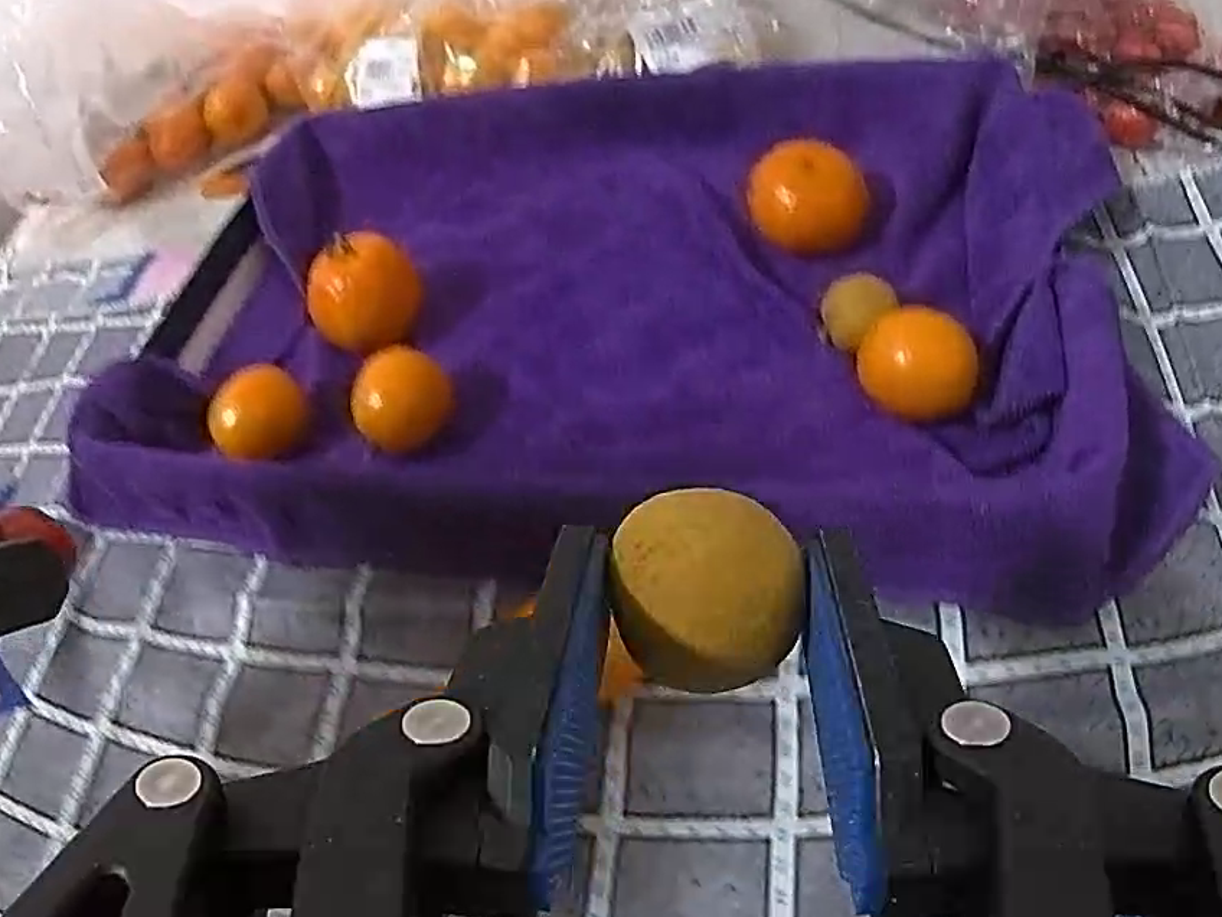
- larger camera distance the yellow-green round fruit at (708, 587) or the towel at (629, 346): The towel
- Distance (the towel at (629, 346), the yellow-green round fruit at (708, 587)): 7.6in
- the yellow-green round fruit at (708, 587) width: 1.0in
- the small yellow fruit at (852, 302) z distance from camera: 10.6in
